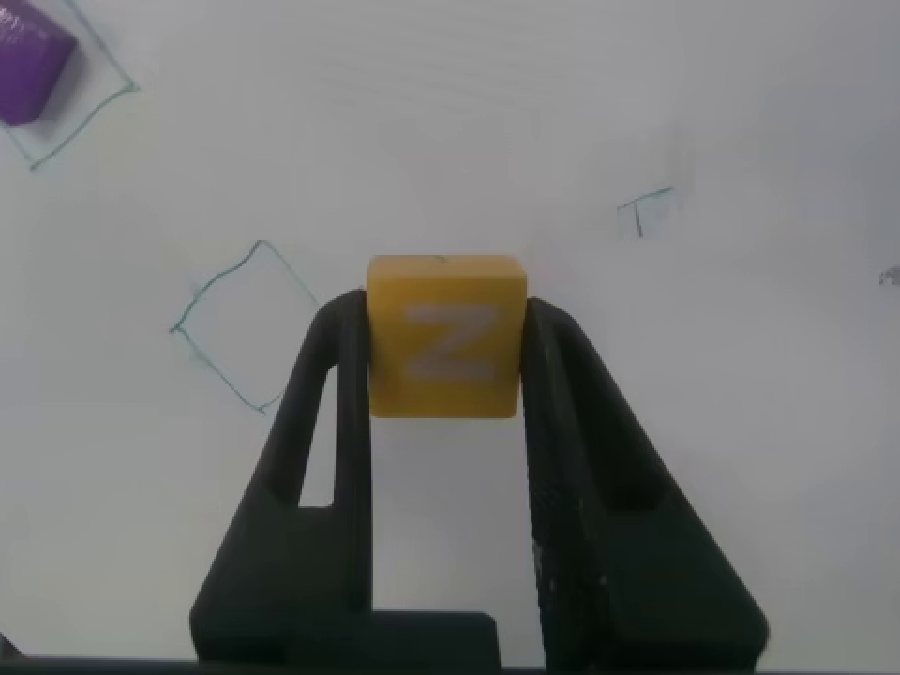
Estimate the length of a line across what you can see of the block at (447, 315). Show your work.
Physical size ~ 3.3 cm
Endpoints: (447, 257), (447, 417)
Size in pixels = 417 - 257 = 160 px
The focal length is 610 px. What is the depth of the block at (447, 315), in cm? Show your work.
Depth = focal length * physical size / size in pixels = 610 * 3.3 / 160 = 12.6 cm
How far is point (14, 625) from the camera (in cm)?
28.4
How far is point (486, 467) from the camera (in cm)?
24.8
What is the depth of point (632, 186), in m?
0.20
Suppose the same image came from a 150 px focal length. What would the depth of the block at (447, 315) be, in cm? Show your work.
Depth = focal length * physical size / size in pixels = 150 * 3.3 / 160 = 3.1 cm
